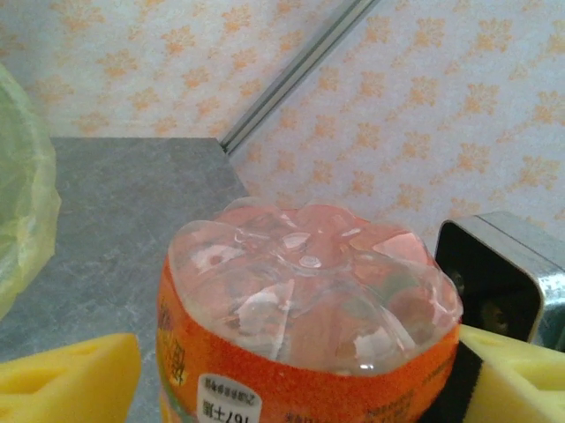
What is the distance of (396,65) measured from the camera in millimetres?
614

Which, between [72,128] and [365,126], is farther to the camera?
[365,126]

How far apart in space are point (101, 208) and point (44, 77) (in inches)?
7.59

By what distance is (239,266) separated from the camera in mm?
78

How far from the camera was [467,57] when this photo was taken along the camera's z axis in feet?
1.802

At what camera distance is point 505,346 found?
0.074 meters

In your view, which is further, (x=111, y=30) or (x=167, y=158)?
(x=167, y=158)

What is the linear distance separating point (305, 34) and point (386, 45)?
15.0cm

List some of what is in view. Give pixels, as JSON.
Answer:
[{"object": "orange-labelled clear bottle", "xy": [309, 327]}]

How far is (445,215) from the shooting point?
610 mm

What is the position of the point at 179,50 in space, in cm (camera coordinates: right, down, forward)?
(-15.0, -24.7, 52.7)

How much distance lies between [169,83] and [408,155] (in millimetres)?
436

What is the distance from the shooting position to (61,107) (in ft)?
1.647

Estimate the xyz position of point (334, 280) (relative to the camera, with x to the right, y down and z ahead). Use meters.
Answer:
(0.012, 0.015, 0.077)

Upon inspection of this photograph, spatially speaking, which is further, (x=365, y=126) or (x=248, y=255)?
(x=365, y=126)

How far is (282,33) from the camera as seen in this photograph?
61.3 centimetres

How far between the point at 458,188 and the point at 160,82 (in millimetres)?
531

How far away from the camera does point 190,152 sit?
0.735 m
